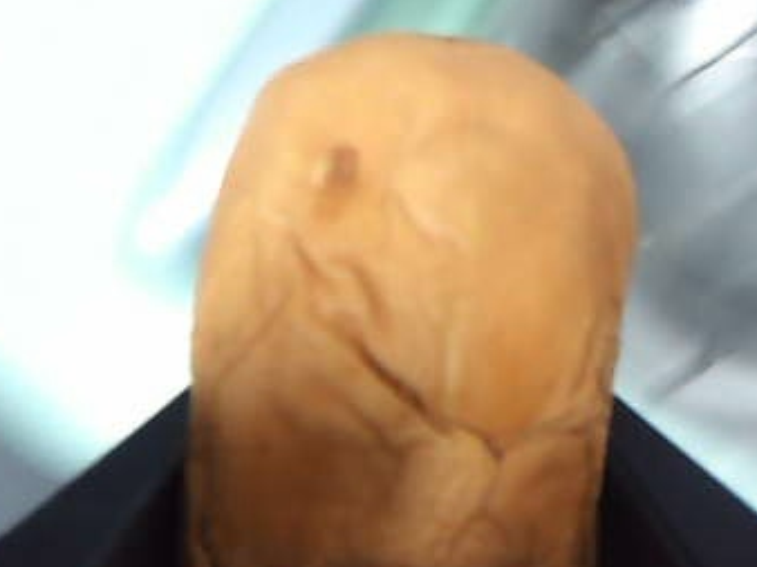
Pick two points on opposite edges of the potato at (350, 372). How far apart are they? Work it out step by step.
True size ≈ 4.1 cm
Edges: (193, 366), (609, 384)
Size in the image = √((609 − 193)² + (384 − 366)²) = 416 px
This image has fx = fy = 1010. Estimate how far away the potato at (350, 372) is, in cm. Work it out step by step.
Distance = focal length × true size ÷ size in the image = 1010 × 4.1 ÷ 416 = 10.0 cm
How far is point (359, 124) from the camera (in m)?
0.10
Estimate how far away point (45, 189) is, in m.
0.28
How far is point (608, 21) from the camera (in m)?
0.24
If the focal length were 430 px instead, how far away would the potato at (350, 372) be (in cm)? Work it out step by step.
Distance = focal length × true size ÷ size in the image = 430 × 4.1 ÷ 416 = 4.2 cm
